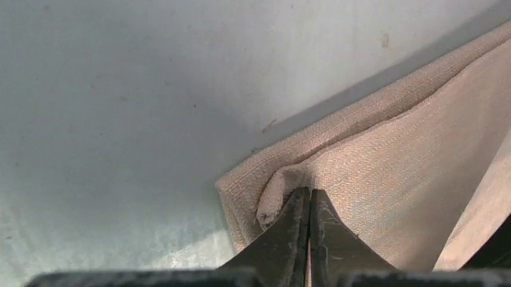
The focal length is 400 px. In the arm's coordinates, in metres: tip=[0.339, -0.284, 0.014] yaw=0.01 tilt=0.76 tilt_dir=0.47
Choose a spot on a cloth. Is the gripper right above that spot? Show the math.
Cloth: pixel (416, 154)
Going straight down, the gripper lands at: (305, 192)
Gap right in the image ≈ 0.060 m
Gap up in the image ≈ -0.006 m, after correcting for the viewing angle (in raw pixels, the point is above the landing spot)
Image right, in the arm's axes = (cos(yaw), sin(yaw)) = (cos(0.01), sin(0.01)) = (1.000, 0.010)
Image up, in the arm's axes = (-sin(yaw), cos(yaw)) = (-0.010, 1.000)
Move = gap right × image right + gap up × image up = 0.060 × (1.000, 0.010) + (-0.006) × (-0.010, 1.000) = (0.060, -0.005) m
Goal = tip + move = (0.339, -0.284) + (0.060, -0.005) = (0.399, -0.289) m
Distance to move = √(0.060² + (-0.005)²) = 0.060 m
Lined up (within 0.02 m)? 0.060 ≥ 0.02, so no
